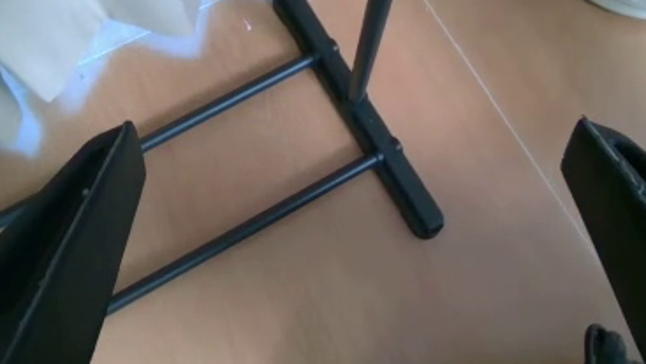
How far into the scene is the point at (455, 143), counting from the camera in cm? 77.7
Where along the depth axis is the point at (138, 99), counting from the camera in cm? 78.1
Can you measure the point at (576, 51) to the point at (138, 99) in cm? 61.9
how far is it the point at (377, 250) to the point at (455, 143)
Give it in cm. 18.0
Estimate depth: the point at (576, 51). Give it in cm. 81.7
At what distance from the camera does the point at (377, 250) appear in cm? 73.8
How far does the camera sit from the point at (270, 174) in cm? 75.9
The point at (368, 94) to the point at (333, 43), how far in cm? 8.4
